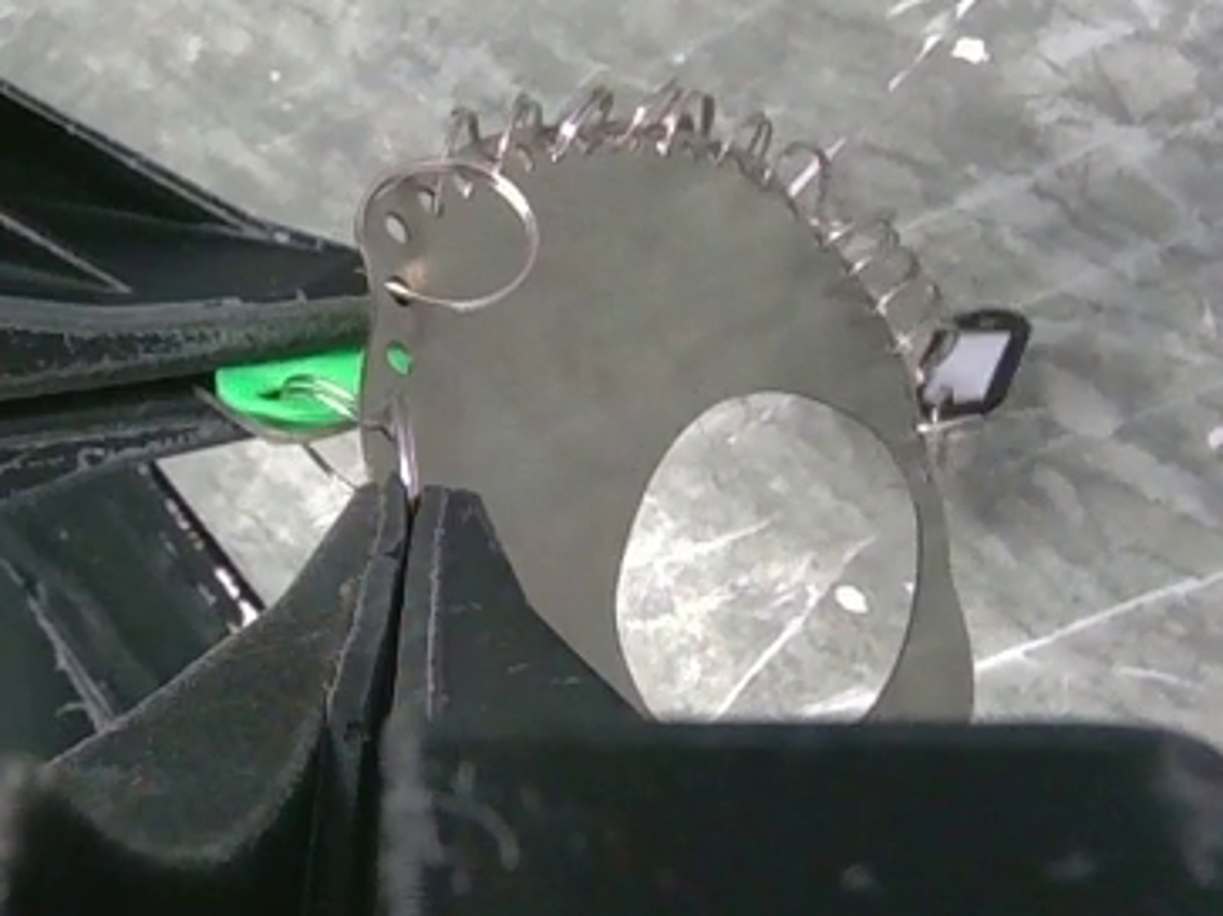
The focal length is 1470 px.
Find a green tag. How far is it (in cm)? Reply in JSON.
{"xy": [291, 392], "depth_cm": 17.6}
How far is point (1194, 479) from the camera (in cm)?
34.0
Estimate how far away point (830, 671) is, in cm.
37.4
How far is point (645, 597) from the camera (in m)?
0.396
